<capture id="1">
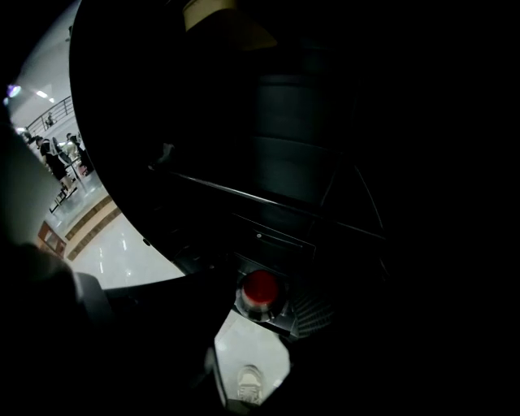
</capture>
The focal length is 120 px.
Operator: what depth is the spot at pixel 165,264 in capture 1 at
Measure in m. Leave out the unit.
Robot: 0.660
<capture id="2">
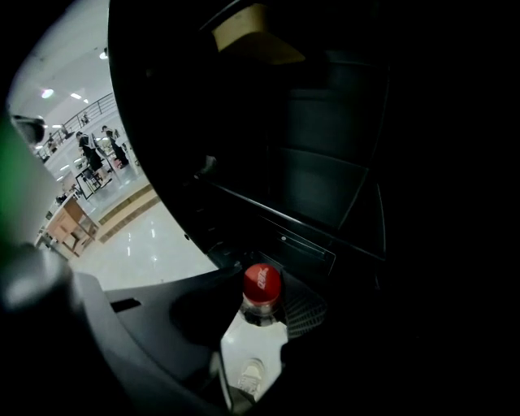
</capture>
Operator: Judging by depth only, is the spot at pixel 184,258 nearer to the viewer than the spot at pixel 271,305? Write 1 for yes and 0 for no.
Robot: 0
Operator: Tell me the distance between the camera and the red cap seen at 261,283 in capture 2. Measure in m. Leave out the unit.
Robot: 0.094
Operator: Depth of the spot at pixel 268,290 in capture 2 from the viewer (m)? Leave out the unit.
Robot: 0.091
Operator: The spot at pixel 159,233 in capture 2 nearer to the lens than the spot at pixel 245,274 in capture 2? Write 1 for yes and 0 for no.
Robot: 0
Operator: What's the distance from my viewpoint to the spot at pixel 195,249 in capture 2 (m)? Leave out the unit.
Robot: 0.877
